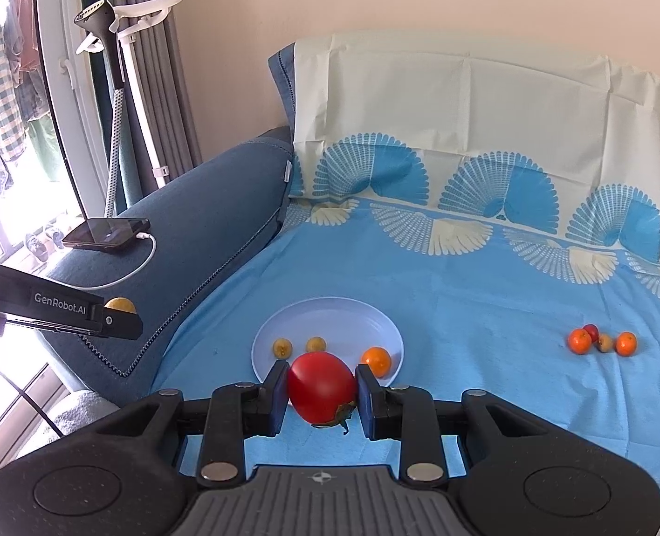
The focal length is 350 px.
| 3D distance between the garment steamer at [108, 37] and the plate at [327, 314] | 86 cm |
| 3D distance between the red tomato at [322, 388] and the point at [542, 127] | 73 cm |
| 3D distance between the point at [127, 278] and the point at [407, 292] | 42 cm |
